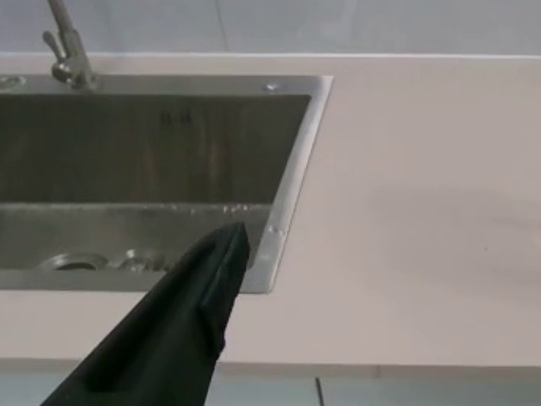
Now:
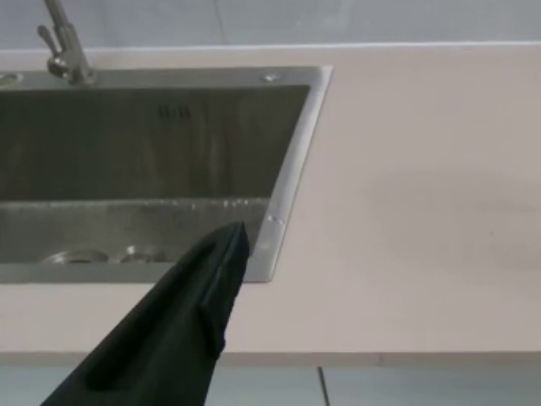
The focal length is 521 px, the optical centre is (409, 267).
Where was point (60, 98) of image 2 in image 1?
[61, 102]
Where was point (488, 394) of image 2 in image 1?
[479, 405]
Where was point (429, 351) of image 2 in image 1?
[424, 364]
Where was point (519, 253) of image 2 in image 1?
[513, 269]
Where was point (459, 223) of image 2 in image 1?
[455, 238]
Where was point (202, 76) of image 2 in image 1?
[204, 84]
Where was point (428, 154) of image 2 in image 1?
[425, 168]
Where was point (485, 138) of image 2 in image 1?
[481, 153]
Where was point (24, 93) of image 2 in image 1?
[26, 97]
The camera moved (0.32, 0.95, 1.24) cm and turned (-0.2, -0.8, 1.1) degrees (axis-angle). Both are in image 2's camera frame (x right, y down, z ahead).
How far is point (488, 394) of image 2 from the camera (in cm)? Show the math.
Match in image 1: (479, 405)
Lens distortion: small
Corrected for the turn = (479, 405) rotated by (0.2, 0.8, -1.1) degrees = (489, 402)
Disparity in y = 402 - 394 = 8 px, too small to triangulate
Estimated depth ≈ 39.4 cm
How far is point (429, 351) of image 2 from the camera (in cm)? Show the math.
Match in image 1: (424, 364)
Lens distortion: small
Corrected for the turn = (424, 364) rotated by (0.2, 0.8, -1.1) degrees = (433, 362)
Disparity in y = 362 - 351 = 11 px
Pixels from centre = 362 - 267 = 95 px
Depth = (focal length * move down - pixels from centre * move ahead) / disparity = (521 * 0.95 - 95 * 1.24) / 11 = (494.95 - 117.8) / 11 = 377.15 / 11 = 34.3 cm
